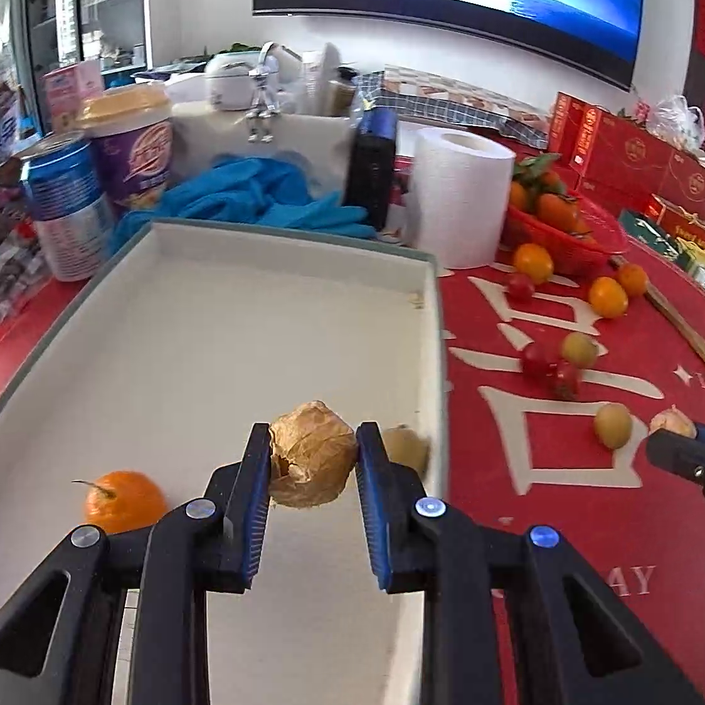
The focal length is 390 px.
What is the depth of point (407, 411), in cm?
19.6
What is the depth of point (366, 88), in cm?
132.6
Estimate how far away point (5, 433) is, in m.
0.146
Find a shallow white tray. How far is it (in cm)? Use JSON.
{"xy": [260, 312], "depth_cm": 24.3}
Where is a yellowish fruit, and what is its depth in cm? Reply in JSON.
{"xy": [406, 447], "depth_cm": 15.3}
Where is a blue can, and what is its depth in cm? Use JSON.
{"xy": [66, 206], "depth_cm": 22.0}
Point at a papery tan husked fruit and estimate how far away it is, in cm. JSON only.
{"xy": [313, 453], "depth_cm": 10.0}
